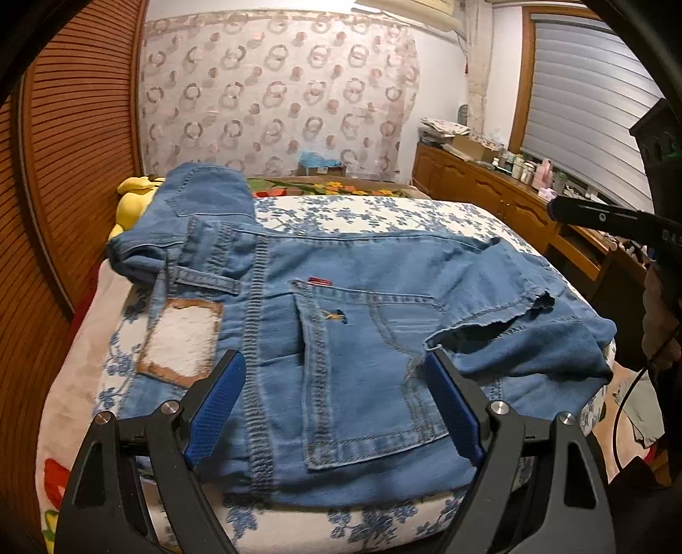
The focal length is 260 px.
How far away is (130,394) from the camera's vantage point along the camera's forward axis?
10.8 cm

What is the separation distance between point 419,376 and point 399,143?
7.397 ft

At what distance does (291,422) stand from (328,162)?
2002 mm

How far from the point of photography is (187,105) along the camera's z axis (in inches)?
53.32

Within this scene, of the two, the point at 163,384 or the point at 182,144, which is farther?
the point at 182,144

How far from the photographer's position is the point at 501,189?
51.37 inches

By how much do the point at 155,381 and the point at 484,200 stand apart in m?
1.818

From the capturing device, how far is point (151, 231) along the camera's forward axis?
216 mm

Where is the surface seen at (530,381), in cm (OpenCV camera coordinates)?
(15.5, 7.5, 16.0)

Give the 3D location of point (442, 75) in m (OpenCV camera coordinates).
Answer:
(0.928, -1.839, 1.610)

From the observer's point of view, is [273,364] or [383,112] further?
[383,112]

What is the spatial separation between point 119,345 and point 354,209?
0.372 metres

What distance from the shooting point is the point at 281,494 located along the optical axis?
0.105 meters

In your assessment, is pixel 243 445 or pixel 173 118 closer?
pixel 243 445

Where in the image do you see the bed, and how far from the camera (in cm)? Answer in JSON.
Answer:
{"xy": [383, 213], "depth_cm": 41.8}

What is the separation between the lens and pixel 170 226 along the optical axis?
9.20 inches

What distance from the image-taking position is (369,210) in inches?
16.61

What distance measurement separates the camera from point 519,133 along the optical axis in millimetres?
1375
